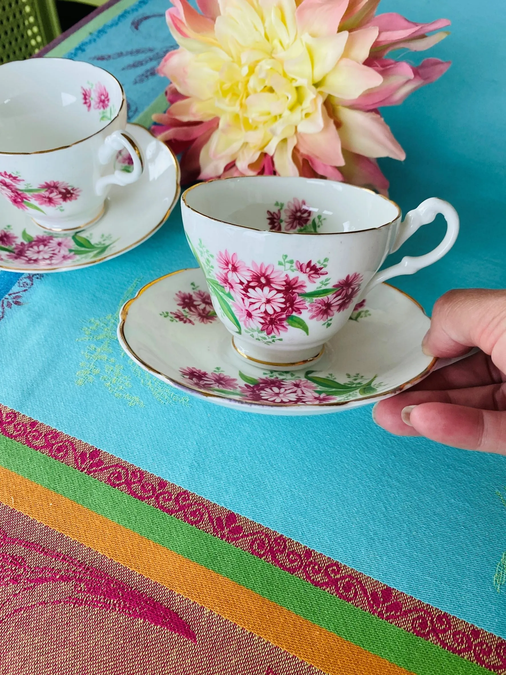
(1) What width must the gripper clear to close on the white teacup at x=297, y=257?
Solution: Around 7.6 centimeters, I'd say.
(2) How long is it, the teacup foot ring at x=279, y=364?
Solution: It comes to about 3.6 centimeters.
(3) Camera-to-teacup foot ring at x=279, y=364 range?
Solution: Estimated at 36.2 centimeters.
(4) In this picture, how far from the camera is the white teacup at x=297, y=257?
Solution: Its depth is about 32.0 centimeters.
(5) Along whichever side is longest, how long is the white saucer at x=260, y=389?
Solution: Looks like 13.6 centimeters.
